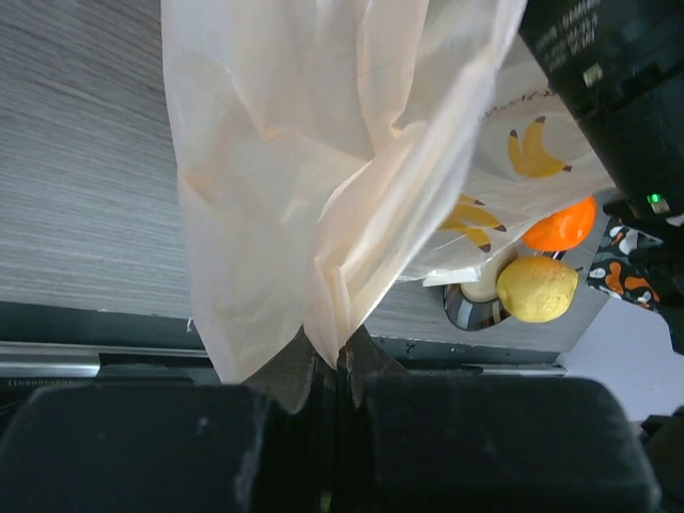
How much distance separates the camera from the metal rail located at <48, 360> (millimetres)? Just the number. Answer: 251
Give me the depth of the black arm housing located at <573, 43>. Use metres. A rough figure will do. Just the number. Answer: 0.16
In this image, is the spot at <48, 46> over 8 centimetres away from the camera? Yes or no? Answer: Yes.
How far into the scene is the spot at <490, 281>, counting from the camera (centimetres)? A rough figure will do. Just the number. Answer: 48
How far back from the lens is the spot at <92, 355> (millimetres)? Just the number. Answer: 269
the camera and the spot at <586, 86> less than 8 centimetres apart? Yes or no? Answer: No.
